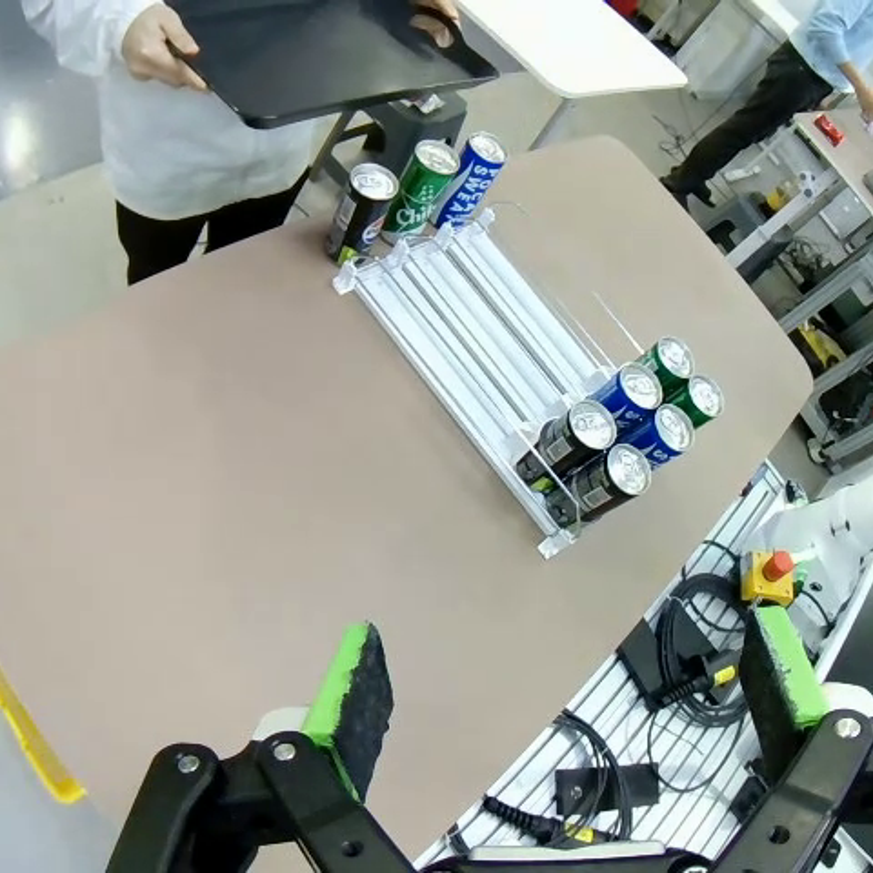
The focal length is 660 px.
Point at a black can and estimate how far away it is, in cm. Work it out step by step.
Location: (582, 431)
Opposite edges: (548, 422), (579, 463)
Span in the image = √((579 - 548)² + (463 - 422)²) = 51 px
Real span ≈ 5.0 cm
Distance from the camera = focal length × real span / span in the image = 660 × 5.0 / 51 = 64.7 cm
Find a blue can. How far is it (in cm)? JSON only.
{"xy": [482, 162], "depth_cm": 71.7}
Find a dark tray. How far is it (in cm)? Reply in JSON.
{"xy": [284, 62], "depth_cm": 59.4}
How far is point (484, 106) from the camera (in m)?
2.536
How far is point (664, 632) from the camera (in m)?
0.885
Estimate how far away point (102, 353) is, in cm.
53.4
